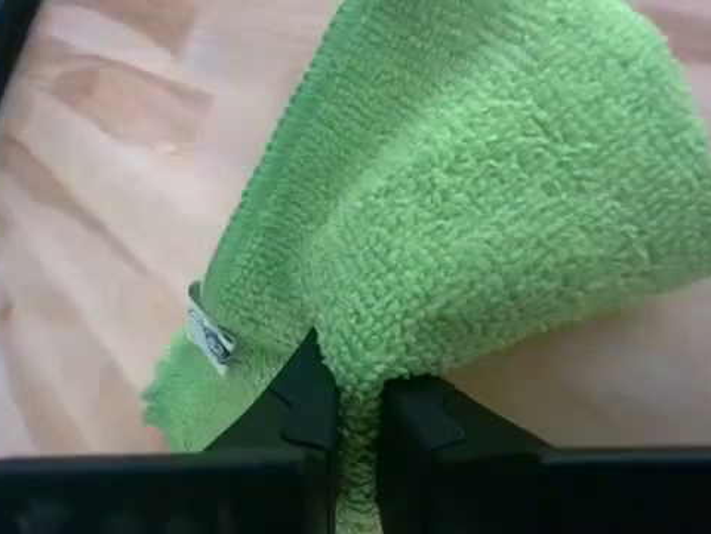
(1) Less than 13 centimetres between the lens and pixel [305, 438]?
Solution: yep
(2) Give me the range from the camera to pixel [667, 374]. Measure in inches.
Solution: 4.2 inches or so.
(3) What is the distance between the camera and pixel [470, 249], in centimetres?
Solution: It's 7.7 centimetres away.
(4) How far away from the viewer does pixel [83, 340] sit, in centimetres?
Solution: I'd estimate 24.1 centimetres.
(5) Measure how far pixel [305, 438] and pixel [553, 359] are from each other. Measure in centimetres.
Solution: It comes to 7.8 centimetres.
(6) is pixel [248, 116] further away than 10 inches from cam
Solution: nope
